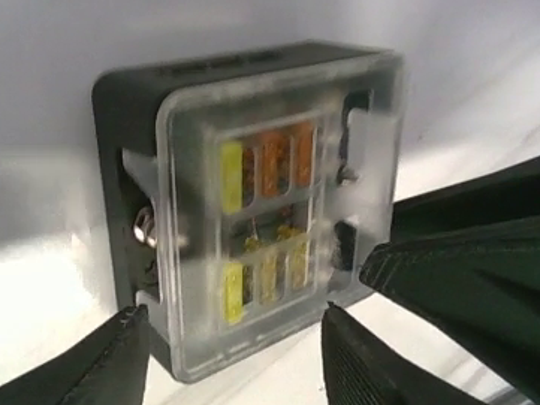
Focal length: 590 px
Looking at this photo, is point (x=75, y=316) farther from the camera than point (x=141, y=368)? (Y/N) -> Y
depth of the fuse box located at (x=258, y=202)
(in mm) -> Approximately 169 millimetres.
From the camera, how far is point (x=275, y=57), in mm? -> The camera is 181 millimetres from point (x=275, y=57).
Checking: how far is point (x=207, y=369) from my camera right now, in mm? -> 172 millimetres from the camera.
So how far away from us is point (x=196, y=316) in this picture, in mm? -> 164 millimetres from the camera.
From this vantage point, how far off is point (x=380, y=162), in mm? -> About 199 millimetres.
